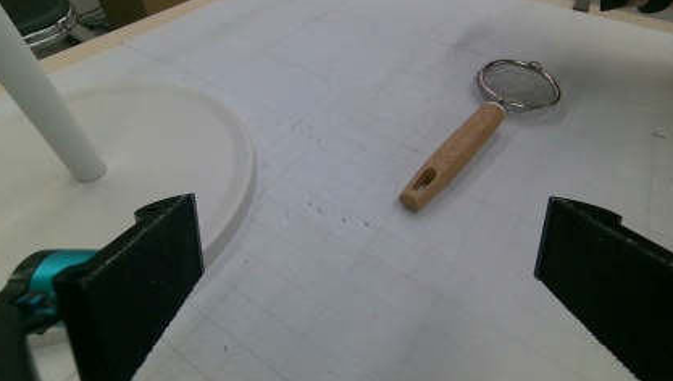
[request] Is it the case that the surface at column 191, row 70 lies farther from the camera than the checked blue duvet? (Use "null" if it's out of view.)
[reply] null
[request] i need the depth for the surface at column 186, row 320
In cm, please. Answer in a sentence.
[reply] From the lens, the surface at column 186, row 320 is about 17.5cm away.
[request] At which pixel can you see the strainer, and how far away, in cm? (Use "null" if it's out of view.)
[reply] column 475, row 134, 25.1cm
